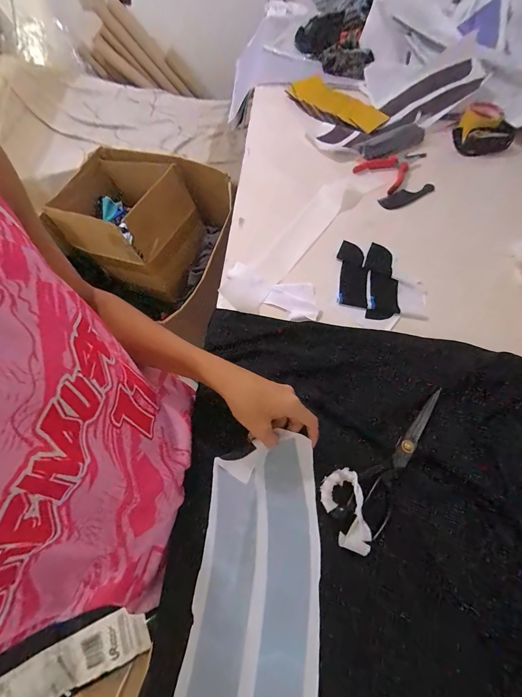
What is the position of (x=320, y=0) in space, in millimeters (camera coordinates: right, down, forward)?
(276, -1610, 1384)

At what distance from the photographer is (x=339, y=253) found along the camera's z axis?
0.591 meters

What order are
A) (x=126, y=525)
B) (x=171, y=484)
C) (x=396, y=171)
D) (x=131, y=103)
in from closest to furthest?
(x=126, y=525) → (x=171, y=484) → (x=396, y=171) → (x=131, y=103)

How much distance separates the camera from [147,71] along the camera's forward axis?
170.1 centimetres

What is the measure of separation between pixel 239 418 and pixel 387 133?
0.796 m

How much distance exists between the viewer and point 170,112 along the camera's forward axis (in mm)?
1433

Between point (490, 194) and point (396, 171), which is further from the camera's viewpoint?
point (490, 194)

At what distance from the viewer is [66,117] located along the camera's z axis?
5.177ft

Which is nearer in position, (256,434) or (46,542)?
(46,542)

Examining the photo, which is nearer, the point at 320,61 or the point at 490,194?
the point at 490,194

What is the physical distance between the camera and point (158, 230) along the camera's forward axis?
1.046 m

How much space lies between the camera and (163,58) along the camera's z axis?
1.700 m

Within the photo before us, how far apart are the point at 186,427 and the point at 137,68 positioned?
2223 mm

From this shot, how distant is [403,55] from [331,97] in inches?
16.31

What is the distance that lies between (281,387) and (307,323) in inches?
6.44

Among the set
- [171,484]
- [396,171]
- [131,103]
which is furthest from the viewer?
[131,103]

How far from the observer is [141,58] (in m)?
1.700

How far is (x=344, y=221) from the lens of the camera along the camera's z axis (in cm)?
62.6

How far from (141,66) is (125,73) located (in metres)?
0.101

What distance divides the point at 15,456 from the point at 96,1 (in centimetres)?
252.1

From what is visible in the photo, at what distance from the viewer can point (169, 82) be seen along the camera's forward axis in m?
1.723

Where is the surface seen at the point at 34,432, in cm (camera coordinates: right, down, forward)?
(-14.1, 5.2, 18.6)

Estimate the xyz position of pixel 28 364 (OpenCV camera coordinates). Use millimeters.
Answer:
(-142, 10, 183)
